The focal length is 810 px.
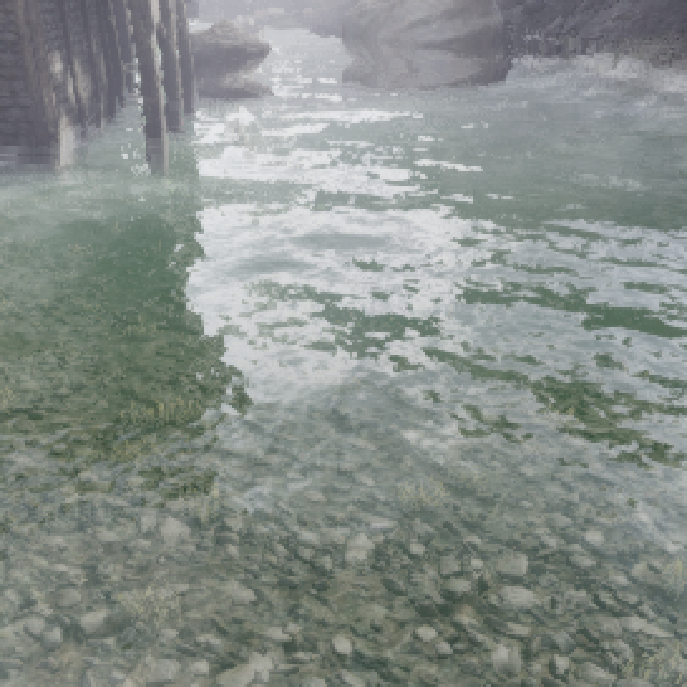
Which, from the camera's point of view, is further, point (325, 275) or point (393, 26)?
point (393, 26)

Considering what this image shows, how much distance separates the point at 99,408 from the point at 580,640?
473cm

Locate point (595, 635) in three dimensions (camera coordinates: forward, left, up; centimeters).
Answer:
(496, -154, -183)

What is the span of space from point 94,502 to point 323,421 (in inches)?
89.8

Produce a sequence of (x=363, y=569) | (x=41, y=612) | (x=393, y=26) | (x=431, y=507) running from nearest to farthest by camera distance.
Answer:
(x=41, y=612) → (x=363, y=569) → (x=431, y=507) → (x=393, y=26)

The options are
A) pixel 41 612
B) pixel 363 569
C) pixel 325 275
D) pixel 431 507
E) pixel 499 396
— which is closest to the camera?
pixel 41 612

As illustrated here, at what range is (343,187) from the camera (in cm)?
1654

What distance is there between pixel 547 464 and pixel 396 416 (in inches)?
57.0

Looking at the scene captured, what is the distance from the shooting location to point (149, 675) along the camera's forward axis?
439cm

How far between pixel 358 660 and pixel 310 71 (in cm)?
3162

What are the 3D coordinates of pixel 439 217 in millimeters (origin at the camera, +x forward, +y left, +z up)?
(14434, -1566, 2055)

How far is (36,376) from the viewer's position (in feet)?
26.4

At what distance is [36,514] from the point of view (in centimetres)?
583

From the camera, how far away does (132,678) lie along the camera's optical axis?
4392mm

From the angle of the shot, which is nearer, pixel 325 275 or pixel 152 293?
pixel 152 293

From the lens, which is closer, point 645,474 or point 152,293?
point 645,474

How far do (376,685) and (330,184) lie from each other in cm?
1328

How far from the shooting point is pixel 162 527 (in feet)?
18.8

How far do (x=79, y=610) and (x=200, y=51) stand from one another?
27.9 m

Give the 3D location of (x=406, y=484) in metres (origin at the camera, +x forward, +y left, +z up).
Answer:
(6.37, -0.48, -1.15)

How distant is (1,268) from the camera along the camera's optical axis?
11.2 meters

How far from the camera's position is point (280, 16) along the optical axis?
5847cm

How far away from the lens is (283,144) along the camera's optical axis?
68.4ft
